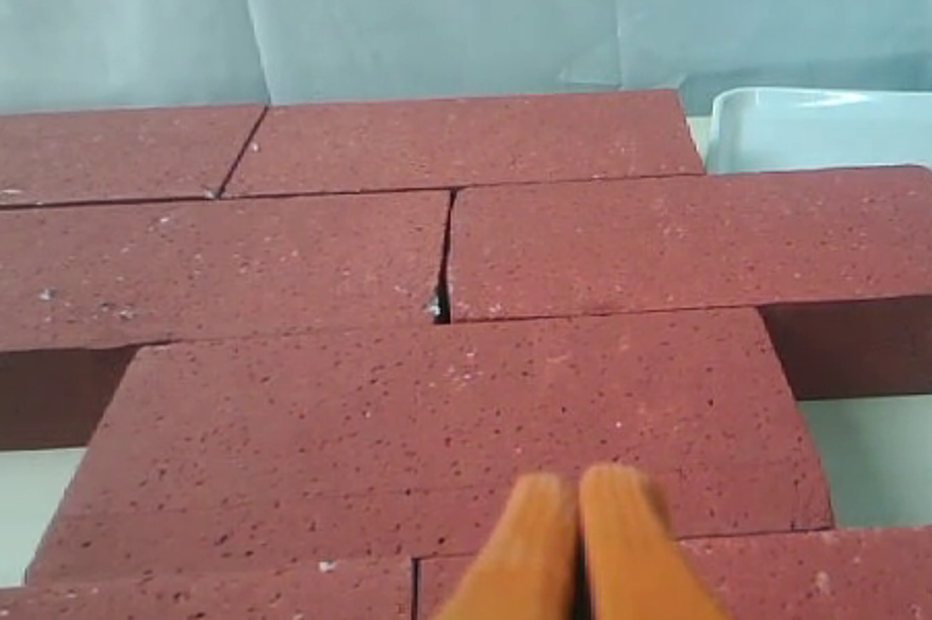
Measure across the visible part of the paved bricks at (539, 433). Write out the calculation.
Actual size ~ 23.4 cm
Opposite edges: (83, 465), (799, 415)
Size in the image = sqrt((799 - 83)**2 + (465 - 415)**2) = 718 px
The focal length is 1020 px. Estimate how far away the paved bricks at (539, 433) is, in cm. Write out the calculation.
Depth = focal length * actual size / size in the image = 1020 * 23.4 / 718 = 33.2 cm
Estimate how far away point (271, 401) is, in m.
0.356
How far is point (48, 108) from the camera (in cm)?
73.8
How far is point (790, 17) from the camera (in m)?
0.705
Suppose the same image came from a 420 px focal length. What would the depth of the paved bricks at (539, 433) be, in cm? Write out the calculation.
Depth = focal length * actual size / size in the image = 420 * 23.4 / 718 = 13.7 cm
